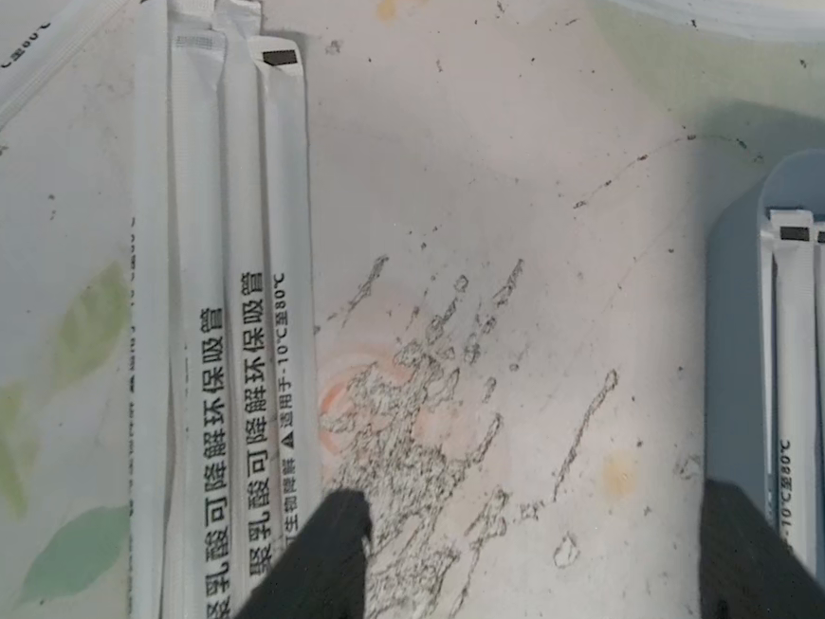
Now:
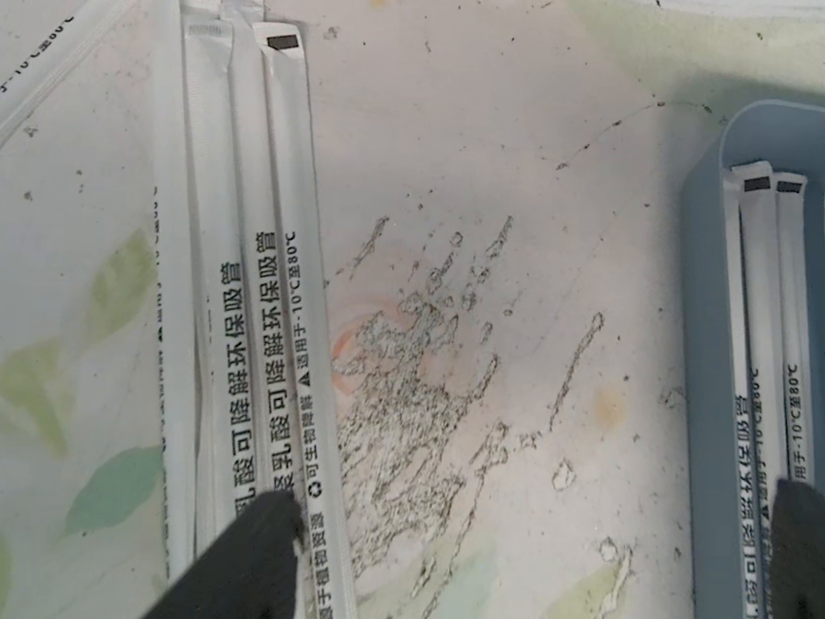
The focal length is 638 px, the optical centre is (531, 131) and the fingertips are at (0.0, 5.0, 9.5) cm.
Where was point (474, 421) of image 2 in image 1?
[472, 487]
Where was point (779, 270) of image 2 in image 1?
[816, 331]
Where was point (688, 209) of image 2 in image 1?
[717, 257]
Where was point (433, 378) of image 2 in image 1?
[429, 439]
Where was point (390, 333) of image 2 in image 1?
[384, 387]
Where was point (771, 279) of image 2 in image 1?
[807, 341]
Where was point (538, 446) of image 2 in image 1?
[540, 518]
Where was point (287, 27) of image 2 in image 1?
[285, 41]
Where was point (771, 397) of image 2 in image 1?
[804, 474]
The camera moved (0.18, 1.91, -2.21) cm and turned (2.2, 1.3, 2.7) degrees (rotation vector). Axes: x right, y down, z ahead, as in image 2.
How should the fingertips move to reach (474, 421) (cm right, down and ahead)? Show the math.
Same point in image 1: (472, 487)
Lens distortion: small
Corrected for the turn = (472, 487) rotated by (-2.2, -1.3, -2.7) degrees = (474, 523)
Parallax in y = 523 - 421 = 102 px
Pixels from centre = 523 - 131 = 392 px
Depth = (focal length × move down - pixels from centre × move ahead) / parallax = (638 × 1.91 - 392 × (-2.21)) / 102 = (1218.58 - (-866.32)) / 102 = 2084.9 / 102 = 20.4 cm
Right of the camera ≈ -1.8 cm
Down from the camera ≈ 8.7 cm
Offset = (right, down, depth) - fingertips = (-1.8, 8.7, 20.4) - (0.0, 5.0, 9.5) = (-1.8, 3.7, 10.9) cm
If I closed now, would that point be between the fingertips? no
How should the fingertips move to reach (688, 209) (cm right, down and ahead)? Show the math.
Same point in image 1: (717, 257)
Lens distortion: small
Corrected for the turn = (717, 257) rotated by (-2.2, -1.3, -2.7) degrees = (709, 273)
Parallax in y = 273 - 209 = 64 px
Pixels from centre = 273 - 131 = 142 px
Depth = (focal length × move down - pixels from centre × move ahead) / parallax = (638 × 1.91 - 142 × (-2.21)) / 64 = (1218.58 - (-313.82)) / 64 = 1532.4 / 64 = 23.9 cm
Right of the camera ≈ 5.9 cm
Down from the camera ≈ 2.7 cm
Offset = (right, down, depth) - fingertips = (5.9, 2.7, 23.9) - (0.0, 5.0, 9.5) = (5.9, -2.3, 14.4) cm
If I closed now, would that point be between the fingertips? no
